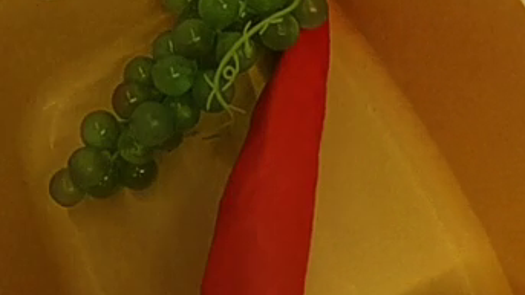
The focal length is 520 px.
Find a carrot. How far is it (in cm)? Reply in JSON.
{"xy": [253, 288], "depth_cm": 19.8}
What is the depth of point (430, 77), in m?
0.213
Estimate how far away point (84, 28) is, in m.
0.223
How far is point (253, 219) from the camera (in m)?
0.205
